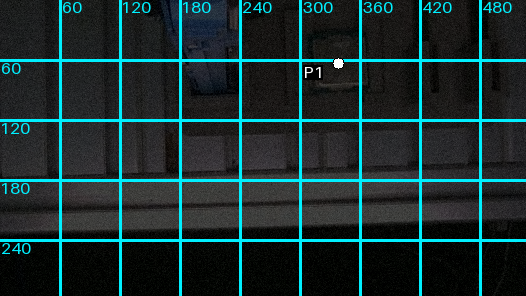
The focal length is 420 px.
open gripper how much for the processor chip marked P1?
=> Approx. 3.6 centimeters
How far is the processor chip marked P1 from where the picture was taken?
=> Approx. 25.6 centimeters
